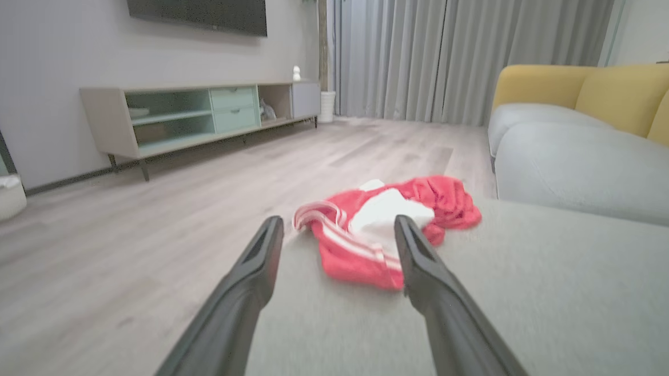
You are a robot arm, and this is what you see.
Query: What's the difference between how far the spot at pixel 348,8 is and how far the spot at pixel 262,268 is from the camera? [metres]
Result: 3.62 meters
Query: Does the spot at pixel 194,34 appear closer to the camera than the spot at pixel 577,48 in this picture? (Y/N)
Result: Y
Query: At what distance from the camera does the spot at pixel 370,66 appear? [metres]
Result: 3.80 meters
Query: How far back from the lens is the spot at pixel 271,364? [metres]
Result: 0.21 meters
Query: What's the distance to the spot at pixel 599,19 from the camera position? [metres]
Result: 2.70 meters
